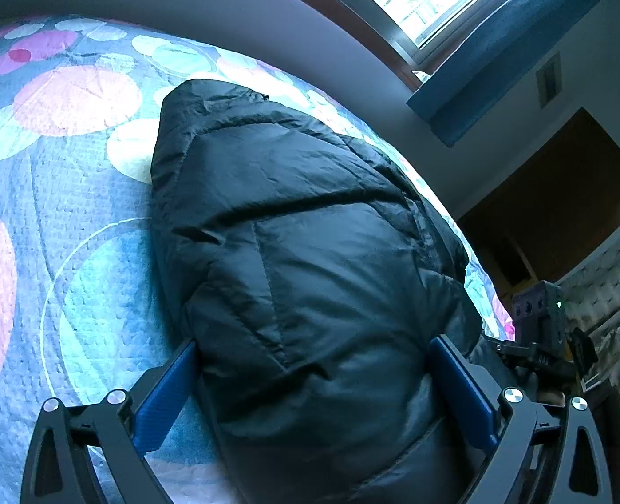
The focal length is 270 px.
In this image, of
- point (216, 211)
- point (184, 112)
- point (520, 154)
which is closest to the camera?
point (216, 211)

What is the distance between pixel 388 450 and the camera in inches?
2.81

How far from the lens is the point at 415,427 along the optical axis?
78 millimetres

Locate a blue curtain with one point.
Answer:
(485, 50)

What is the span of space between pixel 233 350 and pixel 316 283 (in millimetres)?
40

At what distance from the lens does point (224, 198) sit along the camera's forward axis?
125 mm

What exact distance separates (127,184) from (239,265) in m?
0.134

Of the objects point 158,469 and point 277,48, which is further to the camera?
point 277,48

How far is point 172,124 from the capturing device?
16.7 centimetres

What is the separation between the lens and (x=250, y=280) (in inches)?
4.07

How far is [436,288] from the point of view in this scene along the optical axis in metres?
0.130

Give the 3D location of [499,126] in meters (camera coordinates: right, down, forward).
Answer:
(1.146, -0.784, 1.252)

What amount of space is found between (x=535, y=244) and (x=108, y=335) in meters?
2.197

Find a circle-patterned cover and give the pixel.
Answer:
[50, 206]

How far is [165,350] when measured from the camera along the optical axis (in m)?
0.123

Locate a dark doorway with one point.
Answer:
(561, 206)

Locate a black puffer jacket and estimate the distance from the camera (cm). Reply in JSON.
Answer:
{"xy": [299, 241], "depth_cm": 11.5}

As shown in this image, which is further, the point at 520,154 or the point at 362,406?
the point at 520,154

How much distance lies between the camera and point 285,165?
14.2cm

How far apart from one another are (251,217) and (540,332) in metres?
0.336

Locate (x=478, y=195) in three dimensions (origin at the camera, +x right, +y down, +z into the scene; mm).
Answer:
(1352, -472, 1882)
